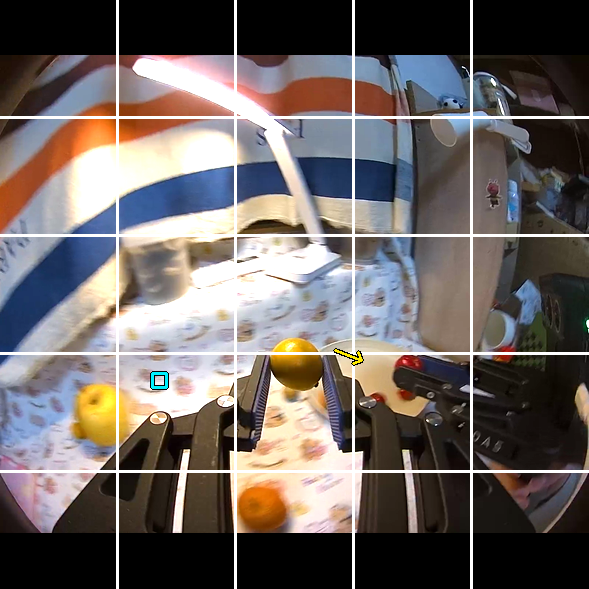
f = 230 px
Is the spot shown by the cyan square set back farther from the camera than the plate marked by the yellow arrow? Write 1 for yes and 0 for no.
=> 0
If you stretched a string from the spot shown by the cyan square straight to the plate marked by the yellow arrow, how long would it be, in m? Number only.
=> 0.332
